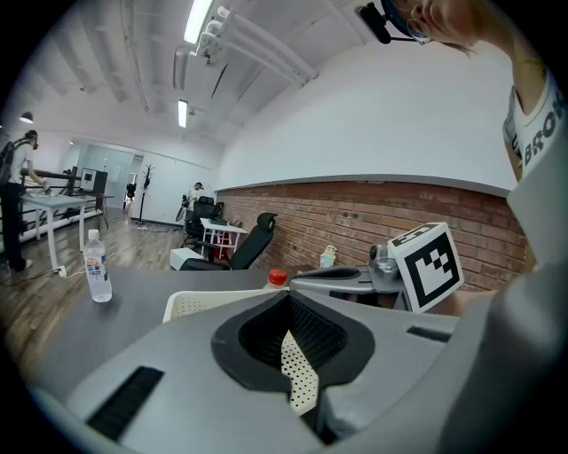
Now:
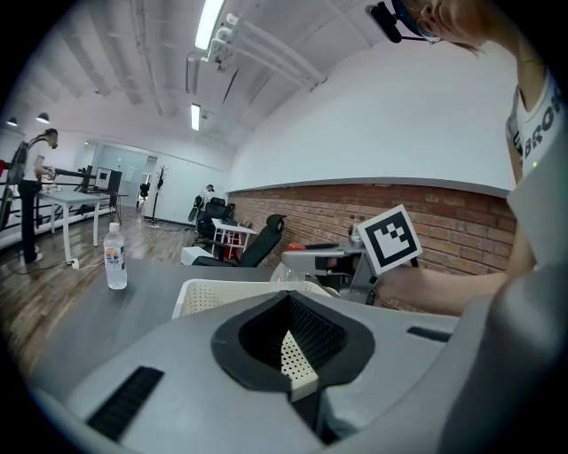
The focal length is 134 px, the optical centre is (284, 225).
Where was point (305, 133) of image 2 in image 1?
[296, 129]
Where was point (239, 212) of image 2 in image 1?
[228, 211]
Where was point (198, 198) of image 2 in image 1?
[186, 197]
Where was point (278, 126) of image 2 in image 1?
[267, 122]
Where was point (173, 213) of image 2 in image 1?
[161, 213]
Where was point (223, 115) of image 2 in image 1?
[211, 112]
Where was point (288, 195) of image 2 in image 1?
[279, 193]
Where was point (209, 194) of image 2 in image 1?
[197, 193]
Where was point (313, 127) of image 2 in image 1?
[304, 123]
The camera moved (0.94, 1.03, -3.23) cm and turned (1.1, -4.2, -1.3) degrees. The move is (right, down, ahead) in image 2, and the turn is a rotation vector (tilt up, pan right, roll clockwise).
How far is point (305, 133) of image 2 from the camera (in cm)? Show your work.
Match in image 1: (296, 129)
Lens distortion: too large to triangulate
Depth ~ 123.4 cm
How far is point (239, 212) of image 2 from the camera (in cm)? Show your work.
Match in image 1: (228, 211)
Lens distortion: small
Without the rotation = (228, 211) rotated by (-1.1, 4.2, 1.3) degrees = (240, 213)
Disparity in x = 240 - 239 = 1 px, too small to triangulate
Depth ~ 296.8 cm
